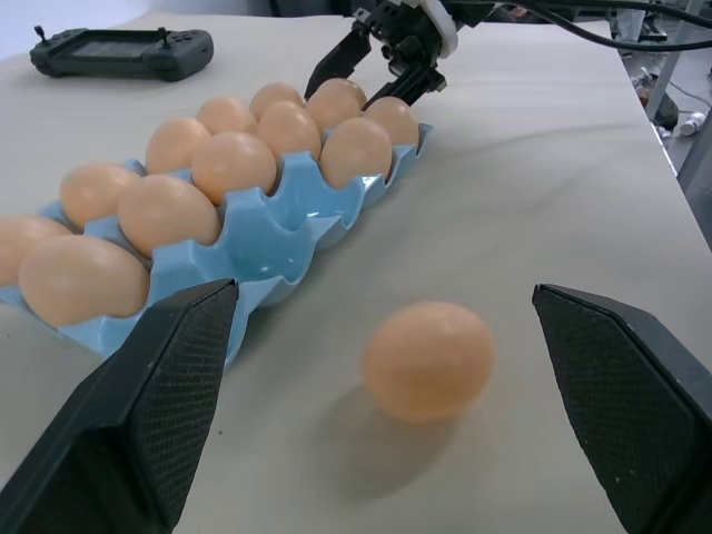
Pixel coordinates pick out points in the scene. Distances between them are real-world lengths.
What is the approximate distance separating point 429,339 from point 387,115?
180 mm

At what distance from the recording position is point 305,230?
21.3cm

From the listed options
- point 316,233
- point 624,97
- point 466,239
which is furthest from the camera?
point 624,97

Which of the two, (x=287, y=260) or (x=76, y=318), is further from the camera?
(x=287, y=260)

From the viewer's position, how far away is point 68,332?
168 millimetres

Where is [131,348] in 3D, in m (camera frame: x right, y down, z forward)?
(-0.034, 0.012, 0.067)

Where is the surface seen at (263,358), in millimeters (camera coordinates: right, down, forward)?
(-41, 40, 196)

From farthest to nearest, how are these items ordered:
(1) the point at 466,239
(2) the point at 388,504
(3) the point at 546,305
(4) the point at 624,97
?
1. (4) the point at 624,97
2. (1) the point at 466,239
3. (2) the point at 388,504
4. (3) the point at 546,305

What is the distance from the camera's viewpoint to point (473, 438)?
158mm

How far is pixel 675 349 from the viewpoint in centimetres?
6.7

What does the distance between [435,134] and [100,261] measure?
0.284 metres

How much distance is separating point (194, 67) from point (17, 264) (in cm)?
42.8

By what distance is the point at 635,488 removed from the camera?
6.6cm

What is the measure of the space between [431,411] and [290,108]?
0.633 feet

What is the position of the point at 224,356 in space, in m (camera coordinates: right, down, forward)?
(-0.028, 0.019, 0.094)

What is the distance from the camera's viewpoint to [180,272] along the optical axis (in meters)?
0.183

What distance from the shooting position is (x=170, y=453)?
0.219ft

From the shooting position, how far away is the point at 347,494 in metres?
0.146

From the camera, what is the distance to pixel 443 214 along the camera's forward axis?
0.921 ft

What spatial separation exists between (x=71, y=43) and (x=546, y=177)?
581mm

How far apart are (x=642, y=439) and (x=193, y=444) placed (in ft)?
0.235

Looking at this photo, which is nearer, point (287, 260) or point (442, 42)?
point (287, 260)

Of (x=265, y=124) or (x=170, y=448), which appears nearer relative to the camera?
(x=170, y=448)
